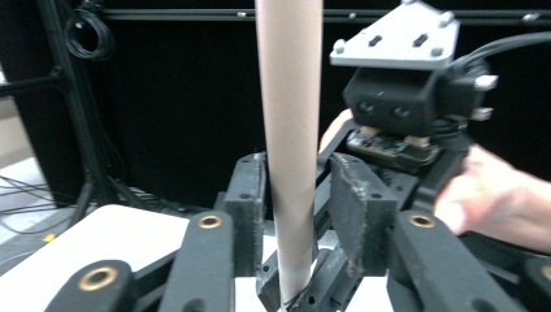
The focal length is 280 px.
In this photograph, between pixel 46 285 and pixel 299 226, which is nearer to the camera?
pixel 299 226

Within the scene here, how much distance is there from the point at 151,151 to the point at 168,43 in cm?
53.8

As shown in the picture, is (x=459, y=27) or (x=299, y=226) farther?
(x=459, y=27)

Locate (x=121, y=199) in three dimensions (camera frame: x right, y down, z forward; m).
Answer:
(-0.829, 0.232, 1.511)

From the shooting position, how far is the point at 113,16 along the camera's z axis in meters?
1.112

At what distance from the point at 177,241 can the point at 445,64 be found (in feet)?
1.553

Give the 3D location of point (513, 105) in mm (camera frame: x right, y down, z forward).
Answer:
(791, -168, 927)

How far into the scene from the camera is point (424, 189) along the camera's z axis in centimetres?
14.1

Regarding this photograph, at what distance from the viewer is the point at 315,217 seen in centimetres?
15.7

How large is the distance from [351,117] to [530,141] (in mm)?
1125

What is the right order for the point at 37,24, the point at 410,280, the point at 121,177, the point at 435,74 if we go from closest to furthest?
the point at 410,280 → the point at 435,74 → the point at 37,24 → the point at 121,177

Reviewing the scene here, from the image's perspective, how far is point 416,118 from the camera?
0.145m

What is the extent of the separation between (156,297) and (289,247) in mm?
57

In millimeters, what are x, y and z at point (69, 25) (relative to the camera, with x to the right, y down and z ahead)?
(-790, -503, 1073)

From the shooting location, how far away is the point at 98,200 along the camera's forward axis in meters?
1.459

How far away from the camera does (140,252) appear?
17.93 inches

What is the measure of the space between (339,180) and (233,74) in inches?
42.60

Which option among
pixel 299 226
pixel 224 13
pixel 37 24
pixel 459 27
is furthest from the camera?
pixel 37 24

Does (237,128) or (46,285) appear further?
(237,128)

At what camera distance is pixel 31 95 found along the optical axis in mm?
1156

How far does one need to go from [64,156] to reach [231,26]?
1027mm

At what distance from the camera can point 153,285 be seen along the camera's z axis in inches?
2.60

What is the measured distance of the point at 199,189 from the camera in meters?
1.422
